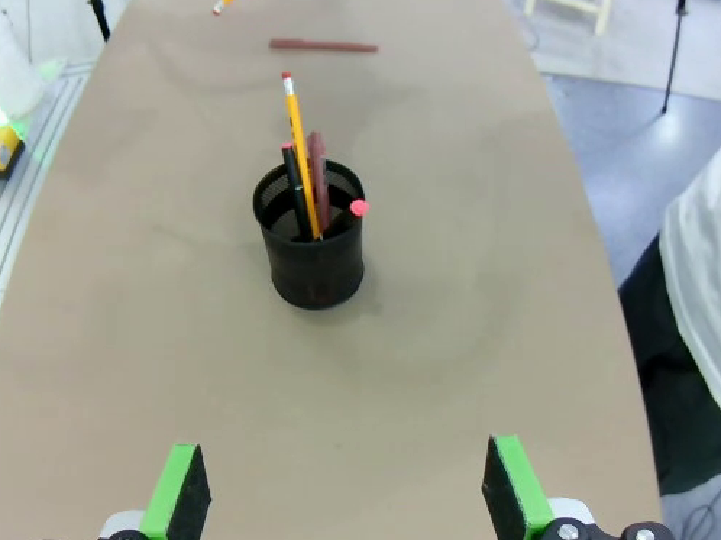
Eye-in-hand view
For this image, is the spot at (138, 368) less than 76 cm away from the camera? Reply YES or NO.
YES
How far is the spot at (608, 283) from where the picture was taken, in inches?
18.2
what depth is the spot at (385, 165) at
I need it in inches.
21.0
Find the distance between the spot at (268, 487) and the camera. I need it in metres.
0.365
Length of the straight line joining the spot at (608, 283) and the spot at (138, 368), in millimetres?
433
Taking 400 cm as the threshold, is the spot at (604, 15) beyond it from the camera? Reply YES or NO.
NO
